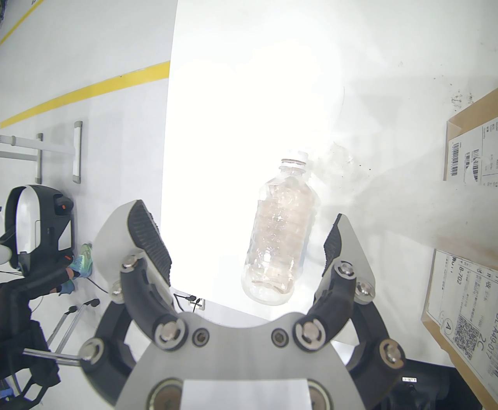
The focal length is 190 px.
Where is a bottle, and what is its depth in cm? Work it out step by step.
Pixel: (286, 201)
Edge pixels: (264, 303), (296, 152)
Span in pixels = sqrt((296 - 264)**2 + (303 - 152)**2) = 154 px
Real span ~ 18.0 cm
Distance from the camera = focal length * real span / span in pixels = 190 * 18.0 / 154 = 22.2 cm
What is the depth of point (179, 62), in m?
0.31
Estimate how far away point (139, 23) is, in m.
1.14
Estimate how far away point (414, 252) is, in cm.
20.7
